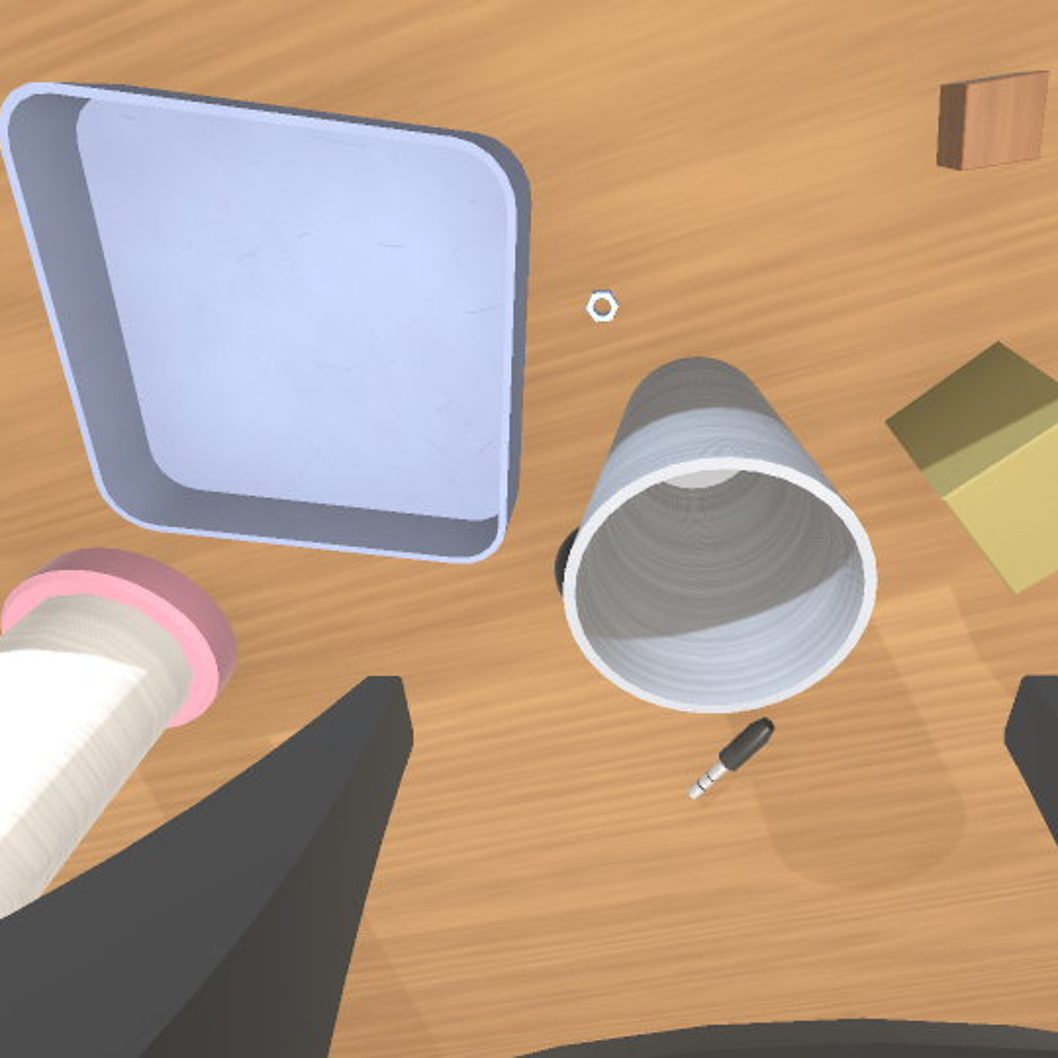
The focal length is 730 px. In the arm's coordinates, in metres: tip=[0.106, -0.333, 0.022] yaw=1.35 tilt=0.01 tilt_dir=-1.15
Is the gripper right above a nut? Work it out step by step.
Nut: pixel (598, 314)
Where the gripper would land: (682, 428)
Offset right in the picture ≈ -0.026 m
Offset up in the picture ≈ 0.013 m
Picture right, in the arm's axes = (cos(yaw), sin(yaw)) = (cos(1.35), sin(1.35)) = (0.219, 0.976)
Picture up, in the arm's axes = (-sin(yaw), cos(yaw)) = (-0.976, 0.219)
Move = offset right × picture right + offset up × picture up = -0.026 × (0.219, 0.976) + 0.013 × (-0.976, 0.219) = (-0.018, -0.023) m
Target = tip + move = (0.106, -0.333) + (-0.018, -0.023) = (0.088, -0.356) m
Length of the move = √((-0.018)² + (-0.023)²) = 0.029 m
Lined up (within 0.02 m)? 0.029 ≥ 0.02, so no
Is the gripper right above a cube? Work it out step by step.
Cube: pixel (992, 120)
Where the gripper would land: (682, 428)
Offset right in the picture ≈ 0.087 m
Offset up in the picture ≈ 0.072 m
Picture right, in the arm's axes = (cos(yaw), sin(yaw)) = (cos(1.35), sin(1.35)) = (0.219, 0.976)
Picture up, in the arm's axes = (-sin(yaw), cos(yaw)) = (-0.976, 0.219)
Move = offset right × picture right + offset up × picture up = 0.087 × (0.219, 0.976) + 0.072 × (-0.976, 0.219) = (-0.051, 0.101) m
Target = tip + move = (0.106, -0.333) + (-0.051, 0.101) = (0.055, -0.232) m
Length of the move = √((-0.051)² + 0.101²) = 0.113 m
Lined up (within 0.02 m)? 0.113 ≥ 0.02, so no
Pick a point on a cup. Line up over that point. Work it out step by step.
Cup: pixel (714, 551)
Where the gripper would land: (682, 428)
Offset right in the picture ≈ 0.014 m
Offset up in the picture ≈ -0.059 m
Picture right, in the arm's axes = (cos(yaw), sin(yaw)) = (cos(1.35), sin(1.35)) = (0.219, 0.976)
Picture up, in the arm's axes = (-sin(yaw), cos(yaw)) = (-0.976, 0.219)
Move = offset right × picture right + offset up × picture up = 0.014 × (0.219, 0.976) + (-0.059) × (-0.976, 0.219) = (0.061, 0.001) m
Target = tip + move = (0.106, -0.333) + (0.061, 0.001) = (0.167, -0.332) m
Length of the move = √(0.061² + 0.001²) = 0.061 m
Lined up before moving (within 0.02 m)? 0.061 ≥ 0.02, so no
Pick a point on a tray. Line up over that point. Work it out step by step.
Tray: pixel (281, 314)
Where the gripper would land: (682, 428)
Offset right in the picture ≈ -0.138 m
Offset up in the picture ≈ 0.012 m
Picture right, in the arm's axes = (cos(yaw), sin(yaw)) = (cos(1.35), sin(1.35)) = (0.219, 0.976)
Picture up, in the arm's axes = (-sin(yaw), cos(yaw)) = (-0.976, 0.219)
Move = offset right × picture right + offset up × picture up = -0.138 × (0.219, 0.976) + 0.012 × (-0.976, 0.219) = (-0.042, -0.132) m
Target = tip + move = (0.106, -0.333) + (-0.042, -0.132) = (0.064, -0.465) m
Length of the move = √((-0.042)² + (-0.132)²) = 0.139 m
Lined up before moving (within 0.02 m)? 0.139 ≥ 0.02, so no
